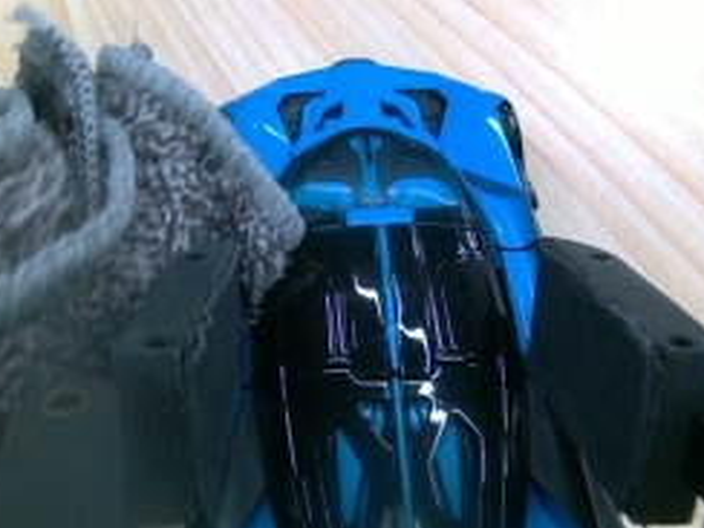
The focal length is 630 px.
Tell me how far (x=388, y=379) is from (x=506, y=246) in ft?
0.137

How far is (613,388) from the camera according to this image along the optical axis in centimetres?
7.4

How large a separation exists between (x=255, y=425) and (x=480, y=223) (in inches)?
2.19

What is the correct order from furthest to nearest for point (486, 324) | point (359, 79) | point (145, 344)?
point (359, 79)
point (486, 324)
point (145, 344)

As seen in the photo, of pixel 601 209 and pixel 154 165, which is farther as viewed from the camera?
pixel 601 209

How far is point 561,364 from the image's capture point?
0.278ft

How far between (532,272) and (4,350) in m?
0.079

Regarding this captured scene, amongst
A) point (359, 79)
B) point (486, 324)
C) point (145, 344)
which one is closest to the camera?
point (145, 344)

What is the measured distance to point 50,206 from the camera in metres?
0.092

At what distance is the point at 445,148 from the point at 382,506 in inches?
2.90

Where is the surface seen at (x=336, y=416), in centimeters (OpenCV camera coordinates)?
(-0.2, 2.0, 8.1)

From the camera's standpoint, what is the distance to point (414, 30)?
0.187 metres

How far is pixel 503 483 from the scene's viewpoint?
0.081 meters

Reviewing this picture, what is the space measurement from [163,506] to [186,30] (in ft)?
0.511

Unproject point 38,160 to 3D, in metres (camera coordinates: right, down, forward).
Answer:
(-0.047, -0.016, 0.092)

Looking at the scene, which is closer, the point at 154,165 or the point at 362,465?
the point at 362,465

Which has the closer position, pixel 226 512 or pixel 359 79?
pixel 226 512

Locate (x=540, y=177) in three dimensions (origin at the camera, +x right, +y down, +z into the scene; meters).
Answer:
(0.047, -0.022, 0.158)

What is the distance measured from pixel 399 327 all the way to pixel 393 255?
1.1 cm

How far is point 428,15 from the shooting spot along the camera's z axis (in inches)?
7.47

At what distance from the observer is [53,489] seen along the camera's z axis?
52 millimetres

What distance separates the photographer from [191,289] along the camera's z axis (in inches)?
3.03

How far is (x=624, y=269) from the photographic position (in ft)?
0.271
